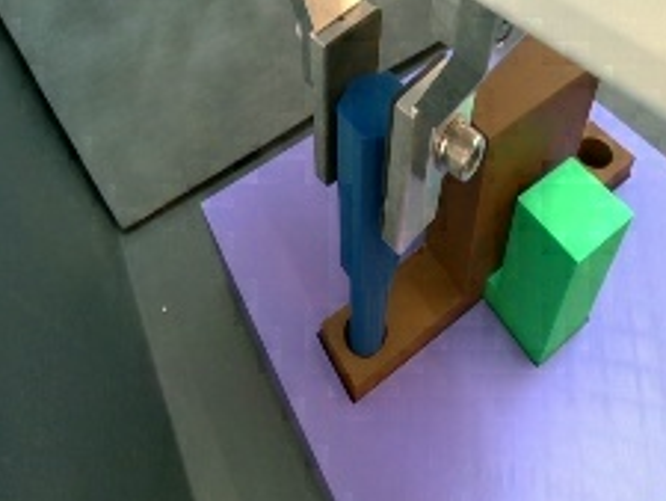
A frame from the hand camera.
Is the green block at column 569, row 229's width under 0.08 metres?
Yes
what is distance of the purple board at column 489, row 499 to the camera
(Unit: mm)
180 millimetres
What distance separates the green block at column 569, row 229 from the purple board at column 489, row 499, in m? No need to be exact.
0.08 metres
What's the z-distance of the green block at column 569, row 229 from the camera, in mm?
170 millimetres
